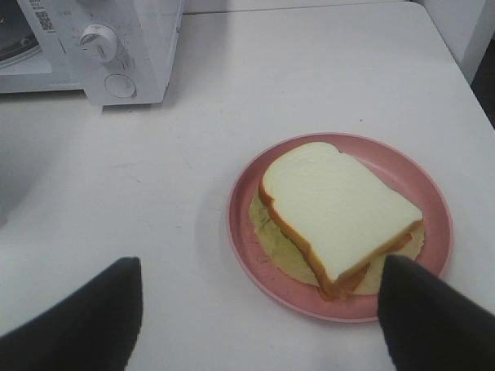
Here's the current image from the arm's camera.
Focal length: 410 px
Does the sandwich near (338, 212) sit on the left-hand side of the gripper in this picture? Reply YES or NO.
NO
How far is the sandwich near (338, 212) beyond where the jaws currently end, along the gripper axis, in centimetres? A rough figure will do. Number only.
22
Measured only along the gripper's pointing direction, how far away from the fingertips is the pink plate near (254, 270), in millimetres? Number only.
221
